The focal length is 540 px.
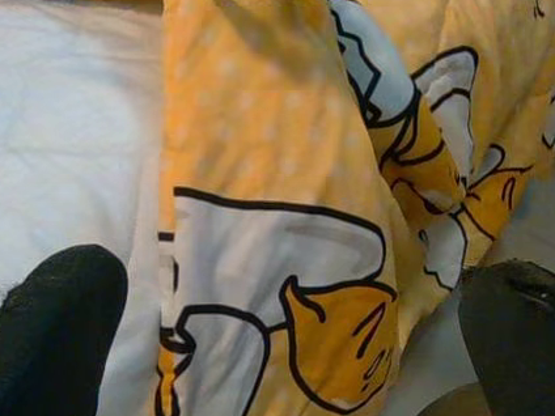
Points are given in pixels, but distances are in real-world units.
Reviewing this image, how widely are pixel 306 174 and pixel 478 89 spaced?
0.296 meters

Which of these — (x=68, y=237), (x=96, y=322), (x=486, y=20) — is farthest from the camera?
(x=486, y=20)

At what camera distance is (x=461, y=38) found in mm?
533

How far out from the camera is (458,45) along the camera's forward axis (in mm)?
530

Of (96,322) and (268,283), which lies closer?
(96,322)

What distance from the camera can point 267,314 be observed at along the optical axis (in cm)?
36.1

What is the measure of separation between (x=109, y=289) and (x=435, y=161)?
1.352 ft

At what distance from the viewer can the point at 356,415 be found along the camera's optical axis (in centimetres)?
45.4

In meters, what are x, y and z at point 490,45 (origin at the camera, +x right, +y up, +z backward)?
(0.216, 0.165, -0.565)

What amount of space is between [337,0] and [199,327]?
0.915 feet

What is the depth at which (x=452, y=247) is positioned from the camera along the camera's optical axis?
758 millimetres

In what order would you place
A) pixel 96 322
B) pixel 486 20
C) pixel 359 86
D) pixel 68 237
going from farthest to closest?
pixel 486 20
pixel 359 86
pixel 68 237
pixel 96 322

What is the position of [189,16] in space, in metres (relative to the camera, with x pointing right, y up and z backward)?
(-0.056, 0.122, -0.345)

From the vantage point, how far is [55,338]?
6.8 centimetres

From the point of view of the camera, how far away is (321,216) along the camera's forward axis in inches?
14.39

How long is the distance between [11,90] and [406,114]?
30.0 cm

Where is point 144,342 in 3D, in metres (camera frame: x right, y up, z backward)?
(-0.080, -0.082, -0.315)

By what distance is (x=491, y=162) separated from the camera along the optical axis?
2.439 ft

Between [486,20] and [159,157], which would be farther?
[486,20]

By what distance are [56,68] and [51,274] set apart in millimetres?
362

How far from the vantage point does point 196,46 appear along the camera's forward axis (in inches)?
13.52

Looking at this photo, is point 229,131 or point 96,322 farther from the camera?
point 229,131

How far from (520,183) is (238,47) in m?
0.591
